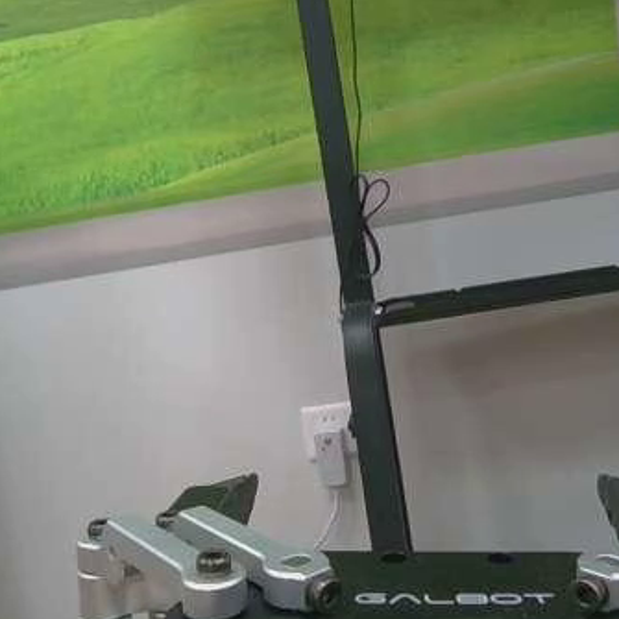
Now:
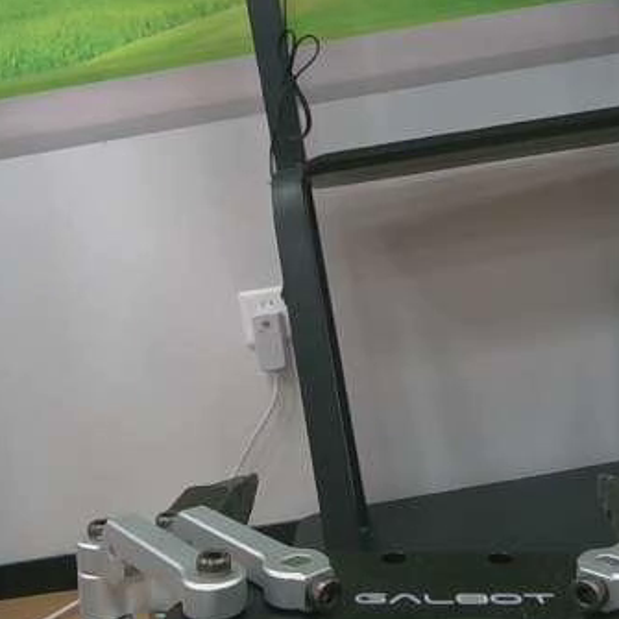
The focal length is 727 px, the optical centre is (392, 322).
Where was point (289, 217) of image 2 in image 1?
[360, 360]
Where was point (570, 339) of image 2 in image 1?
out of view
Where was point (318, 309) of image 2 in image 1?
[388, 453]
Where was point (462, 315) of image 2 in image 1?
[521, 433]
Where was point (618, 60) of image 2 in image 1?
out of view
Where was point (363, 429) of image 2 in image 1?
[420, 543]
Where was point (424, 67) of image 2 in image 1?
[485, 193]
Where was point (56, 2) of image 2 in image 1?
[135, 132]
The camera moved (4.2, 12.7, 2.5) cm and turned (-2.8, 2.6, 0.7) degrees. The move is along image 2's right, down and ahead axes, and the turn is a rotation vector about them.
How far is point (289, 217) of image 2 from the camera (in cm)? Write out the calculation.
Same point in image 1: (360, 360)
Lens distortion: small
With the camera's turn undone = (360, 360) rotated by (2.8, -2.6, -0.7) degrees = (327, 325)
Shift in y = 325 − 217 = 108 px
Pixels from centre = 325 − 322 = 3 px
Depth = (focal length × move down − pixels from centre × move ahead) / shift = (727 × 12.7 − 3 × 2.5) / 108 = (9232.9 − 7.5) / 108 = 9225.4 / 108 = 85.4 cm
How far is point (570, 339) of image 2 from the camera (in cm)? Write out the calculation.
Same point in image 1: out of view, so can't triangulate
Depth by eye ≈ 112.8 cm
